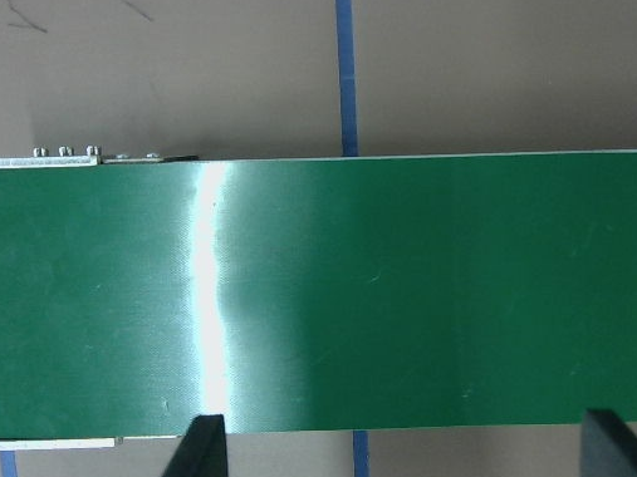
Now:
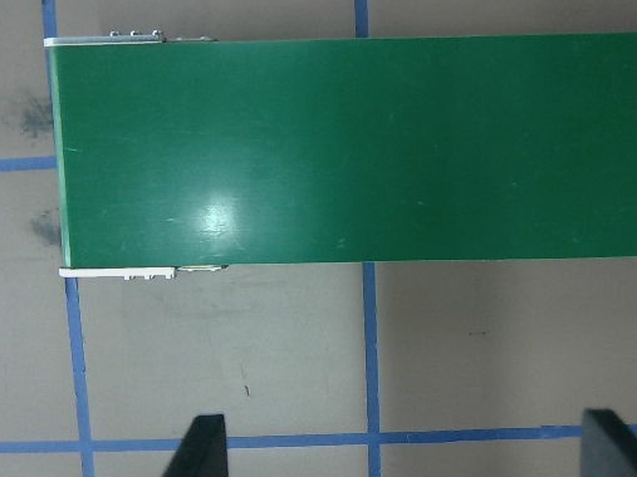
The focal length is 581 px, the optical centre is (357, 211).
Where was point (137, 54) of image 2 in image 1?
[65, 181]
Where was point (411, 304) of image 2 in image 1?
[409, 448]
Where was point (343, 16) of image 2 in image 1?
[327, 111]
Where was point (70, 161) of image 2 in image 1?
out of view
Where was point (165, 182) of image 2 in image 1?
[104, 336]
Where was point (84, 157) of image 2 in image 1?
[3, 306]
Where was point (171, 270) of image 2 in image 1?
[114, 441]
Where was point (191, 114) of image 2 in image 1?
[135, 254]
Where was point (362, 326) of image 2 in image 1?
[351, 474]
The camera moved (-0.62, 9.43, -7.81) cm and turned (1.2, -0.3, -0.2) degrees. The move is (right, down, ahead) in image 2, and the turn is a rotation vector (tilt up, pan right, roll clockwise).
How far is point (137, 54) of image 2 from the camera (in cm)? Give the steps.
Same point in image 1: (65, 181)
Lens distortion: small
With the camera's turn undone = (65, 181) rotated by (-1.2, 0.3, 0.2) degrees = (69, 192)
Parallax in y = 192 − 54 = 138 px
Pixels from centre = 192 − 211 = -19 px
Depth = (focal length × move down − pixels from centre × move ahead) ÷ parallax = (581 × 9.43 − (-19) × (-7.81)) ÷ 138 = (5478.83 − 148.39) ÷ 138 = 5330.44 ÷ 138 = 38.6 cm
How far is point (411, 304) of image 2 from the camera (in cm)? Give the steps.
Same point in image 1: (409, 448)
Lens distortion: small
With the camera's turn undone = (409, 448) rotated by (-1.2, 0.3, 0.2) degrees = (412, 463)
Parallax in y = 463 − 304 = 159 px
Pixels from centre = 463 − 211 = 252 px
Depth = (focal length × move down − pixels from centre × move ahead) ÷ parallax = (581 × 9.43 − 252 × (-7.81)) ÷ 159 = (5478.83 − (-1968.12)) ÷ 159 = 7446.95 ÷ 159 = 46.8 cm
